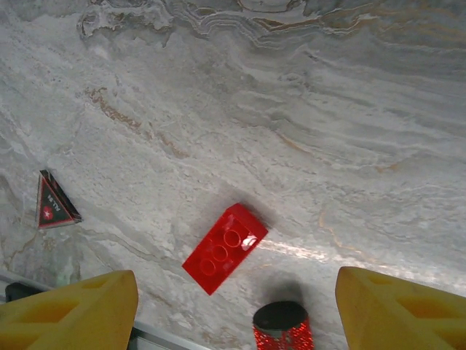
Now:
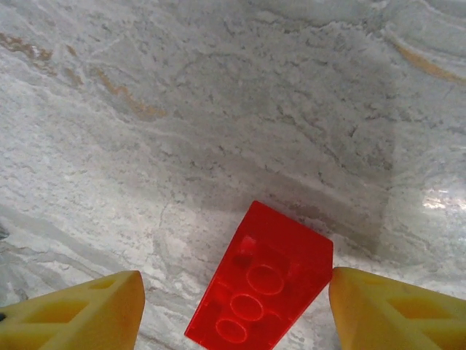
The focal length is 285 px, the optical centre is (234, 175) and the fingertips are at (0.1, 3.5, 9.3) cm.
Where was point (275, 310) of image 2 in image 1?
[232, 257]
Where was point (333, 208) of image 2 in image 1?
[260, 206]
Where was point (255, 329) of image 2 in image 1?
[220, 267]
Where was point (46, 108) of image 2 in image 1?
[130, 148]
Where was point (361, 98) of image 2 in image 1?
[270, 155]
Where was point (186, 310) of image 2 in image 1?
[182, 272]
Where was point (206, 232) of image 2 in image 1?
[200, 219]
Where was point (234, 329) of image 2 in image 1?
[209, 266]
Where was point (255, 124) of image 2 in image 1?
[228, 164]
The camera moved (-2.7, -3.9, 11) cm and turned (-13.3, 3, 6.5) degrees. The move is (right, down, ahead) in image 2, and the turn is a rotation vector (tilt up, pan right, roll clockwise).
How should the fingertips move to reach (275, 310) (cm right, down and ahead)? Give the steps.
Same point in image 1: (232, 257)
Lens distortion: small
With the camera's turn undone = (232, 257) rotated by (13.3, -3, -6.5) degrees = (223, 189)
Disparity in y = 189 - 310 = -121 px
Pixels from centre = 189 - 175 = 14 px
Depth = (focal length · move down - pixels from centre · move ahead) / disparity = (285 · (-3.9) - 14 · 11) / (-121) = (-1111.5 - 154) / (-121) = -1265.5 / (-121) = 10.5 cm
Right of the camera = (x - centre x) · depth / focal length = (275 - 234) · 10.5 / 285 = 1.5 cm
Down from the camera = (y - centre y) · depth / focal length = (310 - 175) · 10.5 / 285 = 5.0 cm
From the fingertips = (right, down, depth) - fingertips = (1.5, 5.0, 10.5) - (0.1, 3.5, 9.3) = (1.4, 1.5, 1.2) cm
Between the fingers? maybe
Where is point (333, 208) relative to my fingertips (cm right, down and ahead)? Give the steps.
Same point in image 1: (260, 206)
Lens distortion: small
With the camera's turn undone = (260, 206) rotated by (13.3, -3, -6.5) degrees = (245, 137)
Disparity in x = 245 - 333 = -88 px
Pixels from centre = 245 - 234 = 11 px
Depth = (focal length · move right - pixels from centre · move ahead) / disparity = (285 · (-2.7) - 11 · 11) / (-88) = (-769.5 - 121) / (-88) = -890.5 / (-88) = 10.1 cm
Right of the camera = (x - centre x) · depth / focal length = (333 - 234) · 10.1 / 285 = 3.5 cm
Down from the camera = (y - centre y) · depth / focal length = (208 - 175) · 10.1 / 285 = 1.2 cm
From the fingertips = (right, down, depth) - fingertips = (3.5, 1.2, 10.1) - (0.1, 3.5, 9.3) = (3.4, -2.3, 0.8) cm
Between the fingers? no
